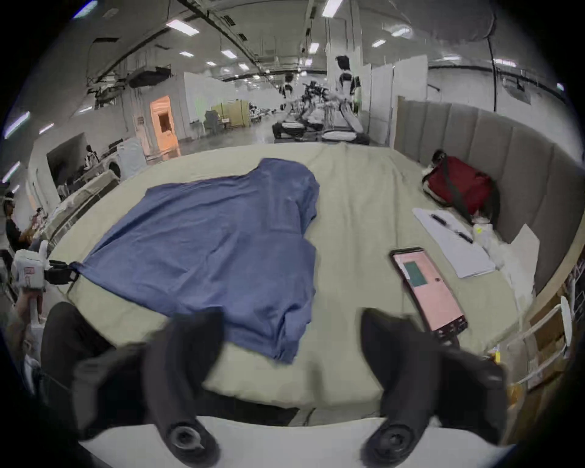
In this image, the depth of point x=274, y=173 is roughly 18.1 inches.
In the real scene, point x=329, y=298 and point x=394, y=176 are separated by 20.9 inches, point to point.
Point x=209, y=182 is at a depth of 20.2 inches.
